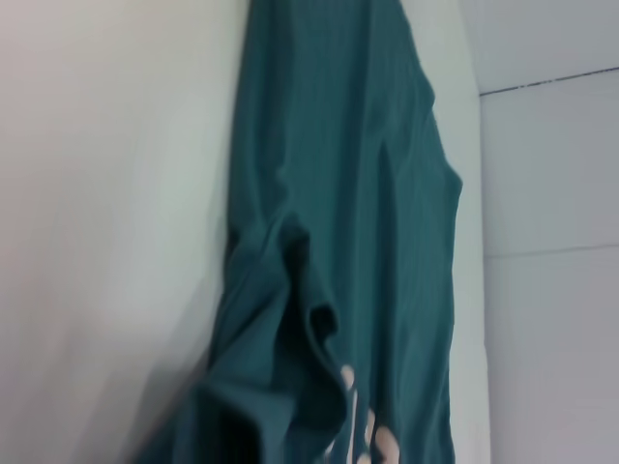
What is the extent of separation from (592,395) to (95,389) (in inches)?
36.21

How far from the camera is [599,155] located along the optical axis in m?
1.103

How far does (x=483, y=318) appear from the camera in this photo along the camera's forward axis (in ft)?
3.339

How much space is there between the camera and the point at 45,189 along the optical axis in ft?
0.561

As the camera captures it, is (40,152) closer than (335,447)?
Yes

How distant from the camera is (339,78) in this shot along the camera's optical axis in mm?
421

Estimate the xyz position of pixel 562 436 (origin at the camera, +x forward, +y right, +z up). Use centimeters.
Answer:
(91.0, 39.6, -30.7)

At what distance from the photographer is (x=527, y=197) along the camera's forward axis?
1.127 m

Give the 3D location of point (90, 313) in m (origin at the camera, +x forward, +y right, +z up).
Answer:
(0.182, -0.065, -0.024)

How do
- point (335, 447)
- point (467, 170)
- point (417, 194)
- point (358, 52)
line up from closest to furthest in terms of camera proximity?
point (335, 447) < point (358, 52) < point (417, 194) < point (467, 170)

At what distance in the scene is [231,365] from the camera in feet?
0.753

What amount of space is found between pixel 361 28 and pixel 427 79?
240 mm

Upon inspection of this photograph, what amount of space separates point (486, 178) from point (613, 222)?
0.248m

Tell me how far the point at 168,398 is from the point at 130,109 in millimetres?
104

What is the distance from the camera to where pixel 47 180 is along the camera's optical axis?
172mm

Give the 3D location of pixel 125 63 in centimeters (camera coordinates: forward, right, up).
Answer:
(21.0, -6.3, 6.1)

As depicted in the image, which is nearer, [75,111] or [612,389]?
[75,111]

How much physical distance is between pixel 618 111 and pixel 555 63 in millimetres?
152

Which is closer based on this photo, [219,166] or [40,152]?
[40,152]

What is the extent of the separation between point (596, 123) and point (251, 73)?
1.035 metres

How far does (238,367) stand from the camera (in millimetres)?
230

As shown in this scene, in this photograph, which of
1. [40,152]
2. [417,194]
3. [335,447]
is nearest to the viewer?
[40,152]

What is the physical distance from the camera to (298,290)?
27.4 cm
